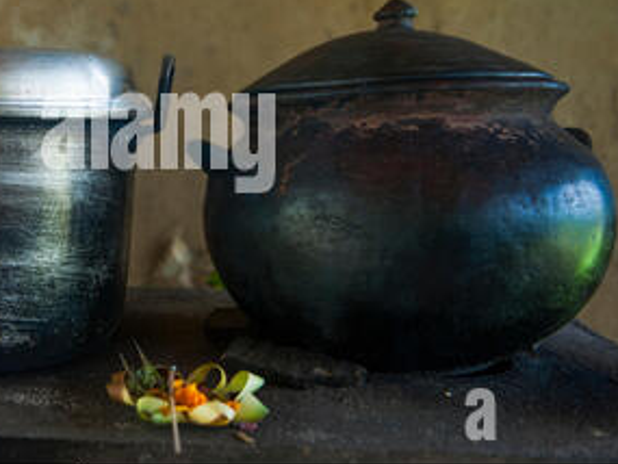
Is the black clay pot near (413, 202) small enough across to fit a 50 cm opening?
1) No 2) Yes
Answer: 2)
